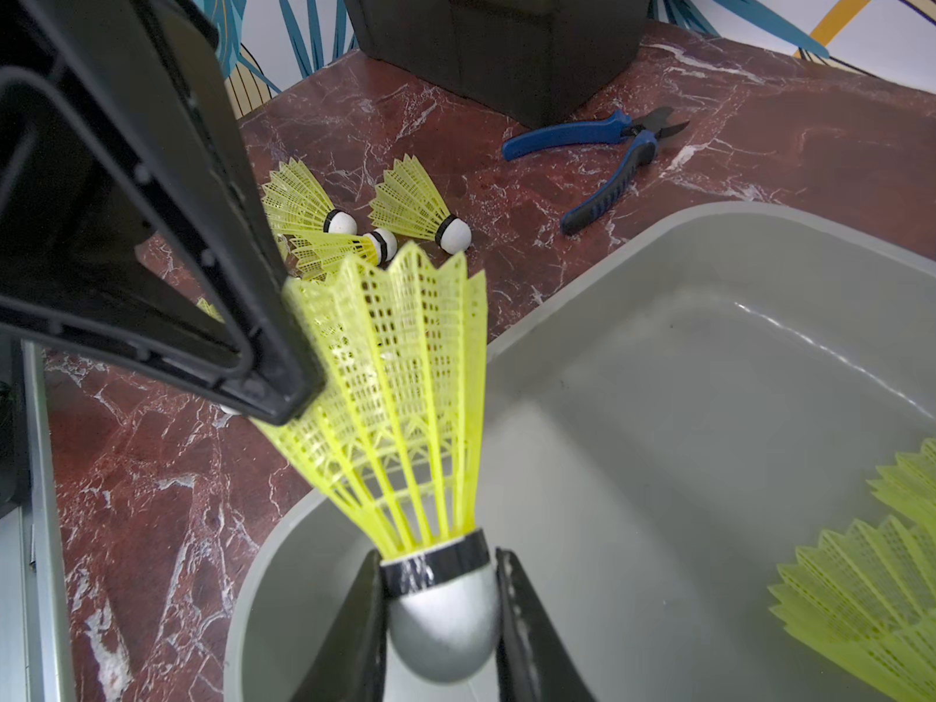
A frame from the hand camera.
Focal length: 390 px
How far into the scene is the small neon yellow-green plastic shuttlecock at x=878, y=595, counting from the camera?
=> Roughly 16.5 cm
Which way is the small neon yellow-green plastic shuttlecock at x=878, y=595 from the fingertips, left or right, and how far?
=> Right 18.4 cm
To aim the TCP right at the small neon yellow-green plastic shuttlecock at x=878, y=595, is that up or down in the image?
=> Down
